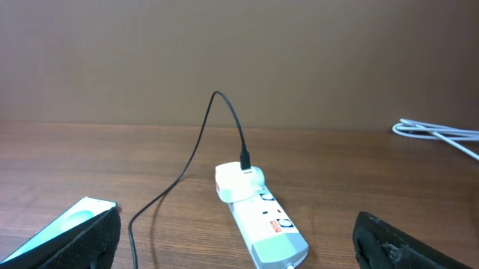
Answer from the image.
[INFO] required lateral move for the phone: left
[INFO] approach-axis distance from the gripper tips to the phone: 210 millimeters
